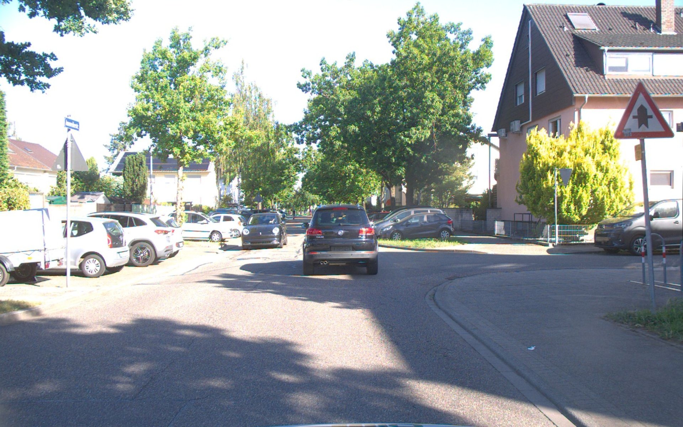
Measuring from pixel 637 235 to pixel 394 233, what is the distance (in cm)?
1314

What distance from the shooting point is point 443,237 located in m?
29.5

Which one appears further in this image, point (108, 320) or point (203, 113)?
point (203, 113)

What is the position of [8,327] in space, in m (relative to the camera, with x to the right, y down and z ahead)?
(-4.85, 1.60, 8.23)

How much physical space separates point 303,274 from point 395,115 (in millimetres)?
24700

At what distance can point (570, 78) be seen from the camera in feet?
93.6

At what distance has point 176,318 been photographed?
27.7 ft

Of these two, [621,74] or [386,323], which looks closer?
[386,323]

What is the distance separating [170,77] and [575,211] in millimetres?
19961

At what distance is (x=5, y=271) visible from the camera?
40.1 ft

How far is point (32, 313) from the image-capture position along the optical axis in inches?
357

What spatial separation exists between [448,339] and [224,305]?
13.5ft

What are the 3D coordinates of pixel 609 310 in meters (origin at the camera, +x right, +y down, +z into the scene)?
(3.68, 1.34, 8.05)

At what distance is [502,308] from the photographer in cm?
893

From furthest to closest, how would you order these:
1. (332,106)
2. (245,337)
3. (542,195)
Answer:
(332,106)
(542,195)
(245,337)

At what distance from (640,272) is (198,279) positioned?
10.5 meters

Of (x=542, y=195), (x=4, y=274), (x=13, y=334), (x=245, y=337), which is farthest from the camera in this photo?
(x=542, y=195)

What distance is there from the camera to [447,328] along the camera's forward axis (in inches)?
304

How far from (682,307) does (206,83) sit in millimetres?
25033

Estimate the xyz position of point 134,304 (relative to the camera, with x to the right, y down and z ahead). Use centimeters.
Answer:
(-365, 155, 986)

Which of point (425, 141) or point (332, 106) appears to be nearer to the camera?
point (425, 141)

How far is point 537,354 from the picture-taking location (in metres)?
6.14

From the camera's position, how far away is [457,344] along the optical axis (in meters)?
6.83
